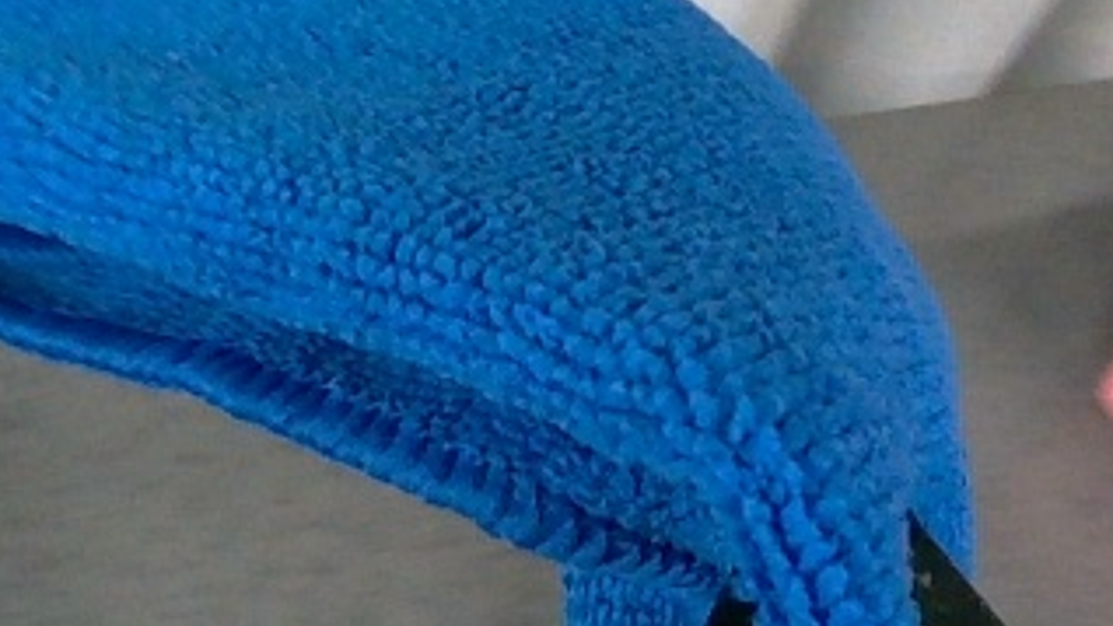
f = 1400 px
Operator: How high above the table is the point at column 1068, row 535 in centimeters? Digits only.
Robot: 0.0
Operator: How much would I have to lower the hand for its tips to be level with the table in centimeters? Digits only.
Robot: 31.1
